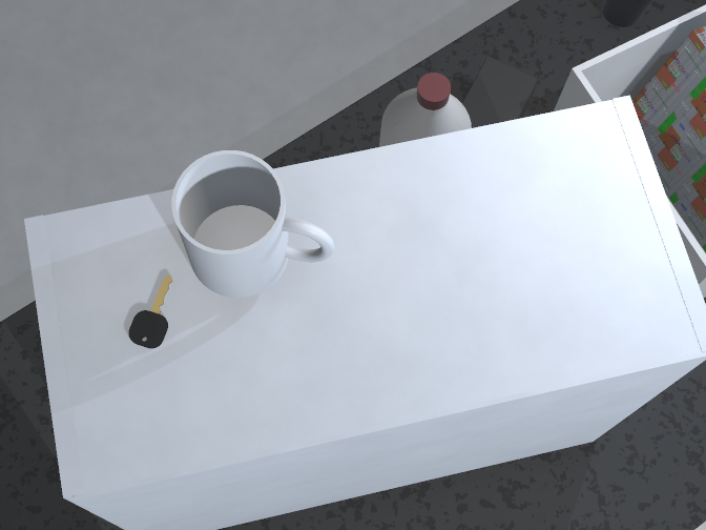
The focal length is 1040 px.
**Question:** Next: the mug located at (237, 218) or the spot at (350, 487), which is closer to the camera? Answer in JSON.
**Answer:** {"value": "mug located at (237, 218)"}

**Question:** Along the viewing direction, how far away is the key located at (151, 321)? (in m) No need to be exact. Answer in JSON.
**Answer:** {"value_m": 0.79}

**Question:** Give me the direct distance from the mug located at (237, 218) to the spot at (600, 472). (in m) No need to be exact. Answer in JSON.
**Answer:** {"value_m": 0.55}

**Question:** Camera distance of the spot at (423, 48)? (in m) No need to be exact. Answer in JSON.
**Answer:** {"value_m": 2.18}

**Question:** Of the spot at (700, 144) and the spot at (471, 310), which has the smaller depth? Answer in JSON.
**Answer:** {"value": "spot at (471, 310)"}

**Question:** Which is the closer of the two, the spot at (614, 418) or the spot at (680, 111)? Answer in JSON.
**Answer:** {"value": "spot at (614, 418)"}

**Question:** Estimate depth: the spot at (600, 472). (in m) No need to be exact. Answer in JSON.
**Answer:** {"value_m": 1.14}

